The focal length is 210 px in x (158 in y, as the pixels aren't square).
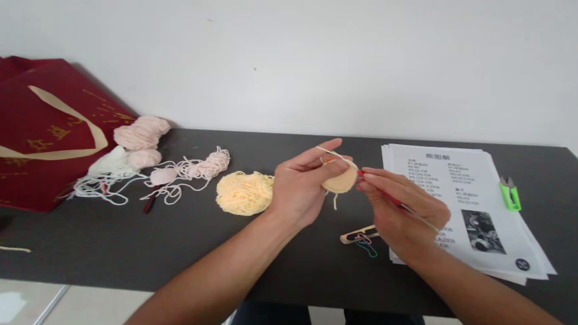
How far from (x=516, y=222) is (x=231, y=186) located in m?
0.491

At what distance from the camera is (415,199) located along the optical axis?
0.190 meters

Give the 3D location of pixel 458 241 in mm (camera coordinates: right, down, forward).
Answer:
(268, 166, 291)

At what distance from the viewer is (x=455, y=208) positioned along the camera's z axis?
32.6 centimetres

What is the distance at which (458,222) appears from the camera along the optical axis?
0.311 m

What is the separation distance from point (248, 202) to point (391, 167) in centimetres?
29.1

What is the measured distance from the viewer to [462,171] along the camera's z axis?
375 mm

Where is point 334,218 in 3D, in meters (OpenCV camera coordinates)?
(0.083, 0.135, 0.364)

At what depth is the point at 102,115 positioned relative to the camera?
0.480 metres

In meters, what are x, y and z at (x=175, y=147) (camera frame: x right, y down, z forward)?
(-0.281, -0.051, 0.558)

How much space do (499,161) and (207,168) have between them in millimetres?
642

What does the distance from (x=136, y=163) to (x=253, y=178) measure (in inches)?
9.50

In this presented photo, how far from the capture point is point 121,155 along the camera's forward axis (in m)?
0.475

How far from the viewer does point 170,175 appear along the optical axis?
44.7cm

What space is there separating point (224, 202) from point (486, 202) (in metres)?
0.460

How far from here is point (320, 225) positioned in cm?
36.9

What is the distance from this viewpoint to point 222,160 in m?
0.430
